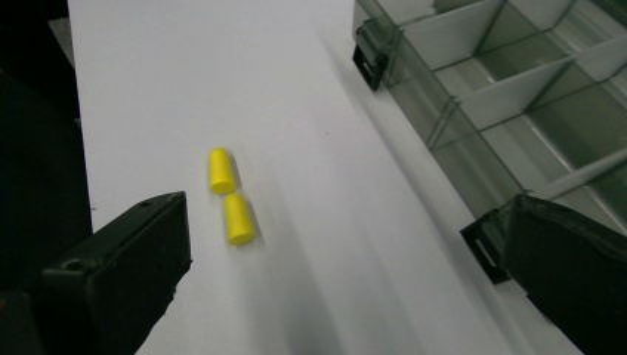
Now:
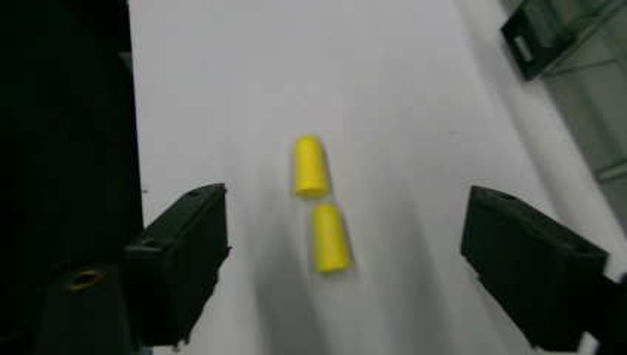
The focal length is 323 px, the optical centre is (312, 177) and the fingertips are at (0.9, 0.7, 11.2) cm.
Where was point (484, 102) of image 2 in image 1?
[349, 110]
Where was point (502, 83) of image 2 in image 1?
[360, 95]
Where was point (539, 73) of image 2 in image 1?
[380, 84]
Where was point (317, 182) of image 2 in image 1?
[225, 178]
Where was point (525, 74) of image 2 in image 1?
[371, 86]
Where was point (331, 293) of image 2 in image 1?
[244, 259]
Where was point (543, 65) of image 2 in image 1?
[379, 78]
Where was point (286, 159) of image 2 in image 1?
[204, 166]
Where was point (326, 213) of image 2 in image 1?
[234, 200]
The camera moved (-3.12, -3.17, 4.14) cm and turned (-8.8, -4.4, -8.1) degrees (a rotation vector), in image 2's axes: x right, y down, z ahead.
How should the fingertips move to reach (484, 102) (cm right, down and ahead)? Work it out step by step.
In image 1: (349, 110)
Lens distortion: small
Without the rotation = (349, 110) rotated by (8.8, 4.4, 8.1) degrees = (390, 63)
Parallax in x = 390 - 484 = -94 px
Pixels from centre = 390 - 312 = 78 px
Depth = (focal length * move right - pixels from centre * move ahead) / parallax = (323 * (-3.12) - 78 * 4.14) / (-94) = (-1007.76 - 322.92) / (-94) = -1330.68 / (-94) = 14.2 cm
Right of the camera = (x - centre x) * depth / focal length = (484 - 312) * 14.2 / 323 = 7.6 cm
Down from the camera = (y - centre y) * depth / focal length = (102 - 177) * 14.2 / 323 = -3.3 cm
From the fingertips = (right, down, depth) - fingertips = (7.6, -3.3, 14.2) - (0.9, 0.7, 11.2) = (6.7, -4.0, 3.0) cm
Between the fingers? no
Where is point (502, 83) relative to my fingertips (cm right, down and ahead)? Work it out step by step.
In image 1: (360, 95)
Lens distortion: small
Without the rotation = (360, 95) rotated by (8.8, 4.4, 8.1) degrees = (404, 48)
Parallax in x = 404 - 502 = -98 px
Pixels from centre = 404 - 312 = 92 px
Depth = (focal length * move right - pixels from centre * move ahead) / parallax = (323 * (-3.12) - 92 * 4.14) / (-98) = (-1007.76 - 380.88) / (-98) = -1388.64 / (-98) = 14.2 cm
Right of the camera = (x - centre x) * depth / focal length = (502 - 312) * 14.2 / 323 = 8.4 cm
Down from the camera = (y - centre y) * depth / focal length = (83 - 177) * 14.2 / 323 = -4.1 cm
From the fingertips = (right, down, depth) - fingertips = (8.4, -4.1, 14.2) - (0.9, 0.7, 11.2) = (7.5, -4.8, 3.0) cm
Between the fingers? no
